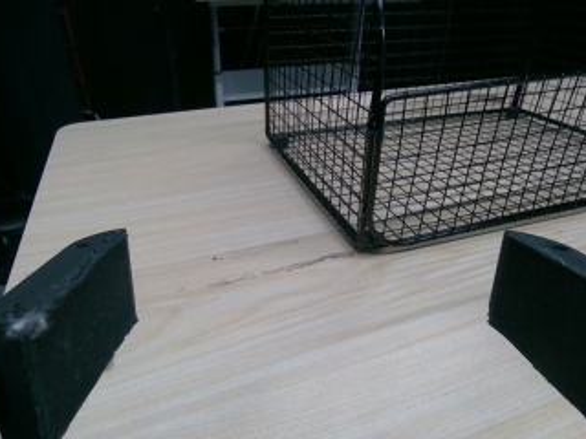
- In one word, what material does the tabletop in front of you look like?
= Wood
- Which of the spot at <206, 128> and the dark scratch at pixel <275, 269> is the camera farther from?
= spot at <206, 128>
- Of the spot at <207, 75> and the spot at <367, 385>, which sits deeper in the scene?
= spot at <207, 75>
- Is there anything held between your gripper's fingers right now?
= No, the gripper's fingers are apart with nothing between them.
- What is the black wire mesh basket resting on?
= It is resting on a light wood-grain tabletop.
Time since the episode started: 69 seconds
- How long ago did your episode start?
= The episode started 69 seconds ago.
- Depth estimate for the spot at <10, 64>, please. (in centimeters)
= 114.9
